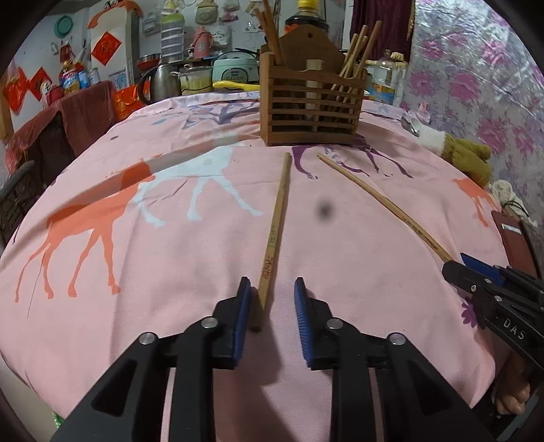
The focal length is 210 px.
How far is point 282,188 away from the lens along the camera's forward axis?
0.666 feet

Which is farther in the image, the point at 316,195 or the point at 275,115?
the point at 275,115

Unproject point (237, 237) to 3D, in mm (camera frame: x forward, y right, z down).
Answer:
(156, -26, 5)

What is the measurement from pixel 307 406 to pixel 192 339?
0.067m

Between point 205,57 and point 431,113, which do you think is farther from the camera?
point 205,57

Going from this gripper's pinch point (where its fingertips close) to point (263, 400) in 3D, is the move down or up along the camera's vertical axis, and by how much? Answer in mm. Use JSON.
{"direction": "down", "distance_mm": 48}

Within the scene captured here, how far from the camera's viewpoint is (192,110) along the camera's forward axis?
43.4cm

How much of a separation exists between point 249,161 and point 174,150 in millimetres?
102

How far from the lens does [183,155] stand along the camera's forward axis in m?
0.241

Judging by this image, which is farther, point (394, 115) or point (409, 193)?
point (394, 115)

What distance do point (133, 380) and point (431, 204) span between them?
295mm

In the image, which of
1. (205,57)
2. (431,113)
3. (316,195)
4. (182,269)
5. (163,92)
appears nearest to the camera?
(182,269)

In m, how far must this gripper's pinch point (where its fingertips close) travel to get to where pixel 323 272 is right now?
0.036

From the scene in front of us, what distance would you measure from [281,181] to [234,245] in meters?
0.094

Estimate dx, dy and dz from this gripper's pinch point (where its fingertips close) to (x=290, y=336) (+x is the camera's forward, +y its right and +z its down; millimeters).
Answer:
(-25, 10, 23)

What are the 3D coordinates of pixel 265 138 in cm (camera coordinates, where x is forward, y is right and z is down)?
(27.6, -1.1, -13.2)

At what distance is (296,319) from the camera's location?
11.3 centimetres

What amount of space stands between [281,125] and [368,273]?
8.95 inches

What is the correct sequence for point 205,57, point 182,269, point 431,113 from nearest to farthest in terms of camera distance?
1. point 182,269
2. point 431,113
3. point 205,57

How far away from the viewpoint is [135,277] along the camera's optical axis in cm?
12.3

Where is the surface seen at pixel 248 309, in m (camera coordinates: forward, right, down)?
(0.099, -0.012, 0.039)

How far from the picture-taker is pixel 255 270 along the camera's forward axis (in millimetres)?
136

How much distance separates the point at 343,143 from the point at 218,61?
32.14 inches

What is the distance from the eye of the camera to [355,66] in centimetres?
22.1

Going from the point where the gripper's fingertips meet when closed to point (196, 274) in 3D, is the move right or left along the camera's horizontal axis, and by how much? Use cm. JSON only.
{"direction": "left", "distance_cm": 5.1}

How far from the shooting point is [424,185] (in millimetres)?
231

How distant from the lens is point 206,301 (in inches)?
4.63
